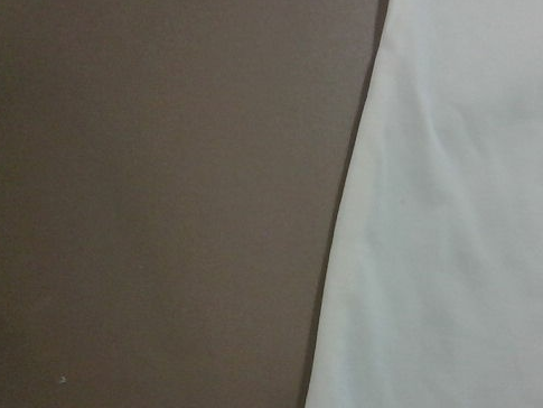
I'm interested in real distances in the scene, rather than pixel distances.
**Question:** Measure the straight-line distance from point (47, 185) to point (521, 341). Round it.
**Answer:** About 18 centimeters.

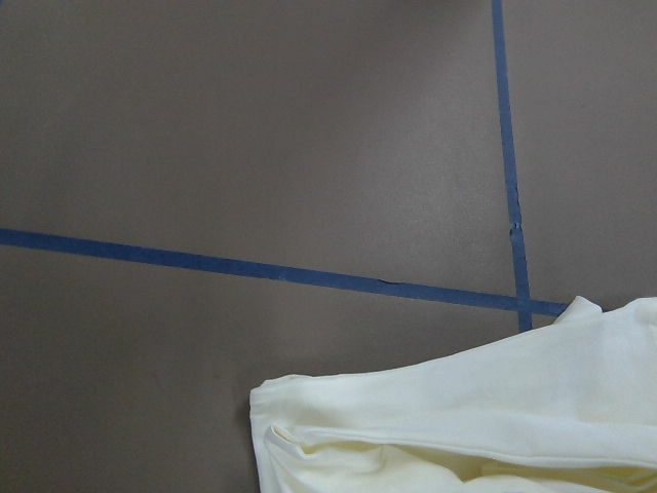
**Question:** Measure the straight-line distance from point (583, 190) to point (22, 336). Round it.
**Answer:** About 40 centimeters.

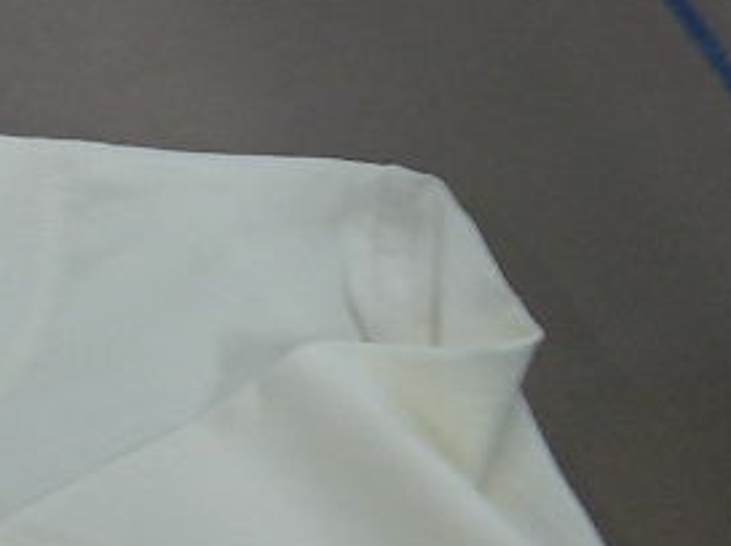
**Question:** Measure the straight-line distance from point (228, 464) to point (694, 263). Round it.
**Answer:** About 18 centimeters.

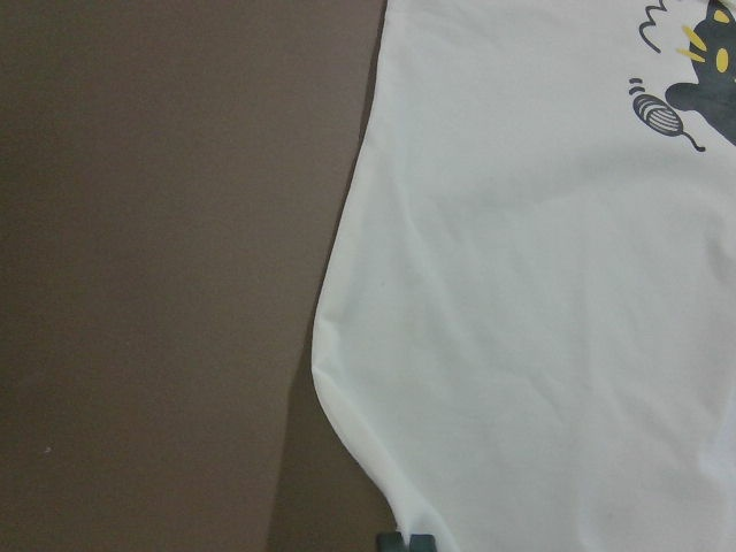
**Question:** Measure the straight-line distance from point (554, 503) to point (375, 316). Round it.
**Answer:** About 11 centimeters.

